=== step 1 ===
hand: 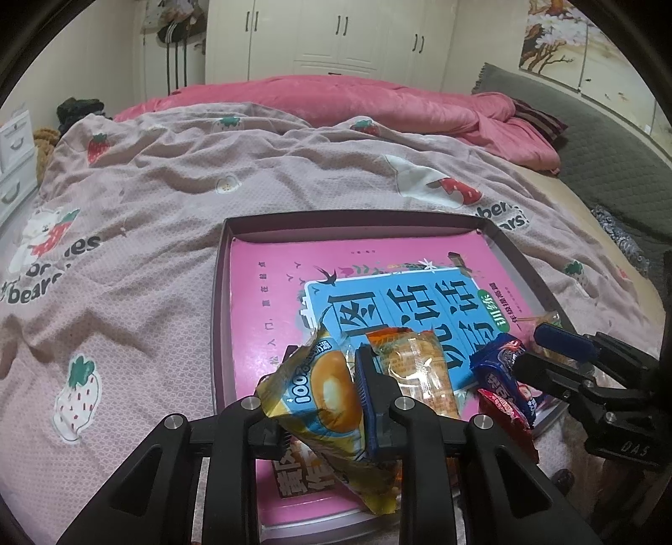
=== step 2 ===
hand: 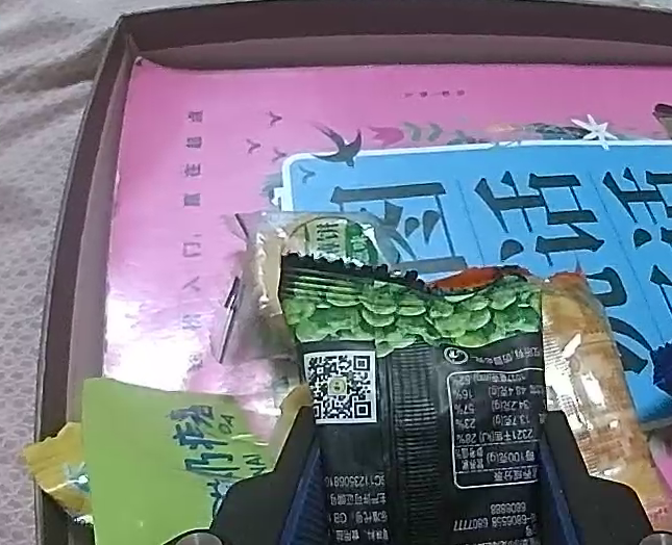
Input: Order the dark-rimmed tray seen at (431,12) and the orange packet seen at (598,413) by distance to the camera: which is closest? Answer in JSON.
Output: {"estimate": "orange packet"}
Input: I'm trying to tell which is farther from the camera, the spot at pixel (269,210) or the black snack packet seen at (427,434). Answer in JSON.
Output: {"estimate": "spot at pixel (269,210)"}
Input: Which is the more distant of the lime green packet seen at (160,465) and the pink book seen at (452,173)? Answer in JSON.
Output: {"estimate": "pink book"}
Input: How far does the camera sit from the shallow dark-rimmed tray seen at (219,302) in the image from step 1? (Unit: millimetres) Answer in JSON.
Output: {"estimate_mm": 152}
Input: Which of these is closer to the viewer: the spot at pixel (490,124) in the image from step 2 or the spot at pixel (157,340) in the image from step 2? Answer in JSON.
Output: {"estimate": "spot at pixel (157,340) in the image from step 2"}
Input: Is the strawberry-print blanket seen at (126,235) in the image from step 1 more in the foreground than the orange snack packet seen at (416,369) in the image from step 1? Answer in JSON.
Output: {"estimate": false}
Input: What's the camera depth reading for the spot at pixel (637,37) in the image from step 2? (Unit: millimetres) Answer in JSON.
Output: {"estimate_mm": 253}
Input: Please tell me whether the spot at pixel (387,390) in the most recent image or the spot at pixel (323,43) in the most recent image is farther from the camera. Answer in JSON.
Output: {"estimate": "spot at pixel (323,43) in the most recent image"}
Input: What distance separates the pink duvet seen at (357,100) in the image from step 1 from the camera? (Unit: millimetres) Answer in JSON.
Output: {"estimate_mm": 523}
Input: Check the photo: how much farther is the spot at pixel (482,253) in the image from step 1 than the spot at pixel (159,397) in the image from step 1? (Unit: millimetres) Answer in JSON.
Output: {"estimate_mm": 138}
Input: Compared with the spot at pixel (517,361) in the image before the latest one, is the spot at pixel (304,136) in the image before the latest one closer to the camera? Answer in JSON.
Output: {"estimate": false}
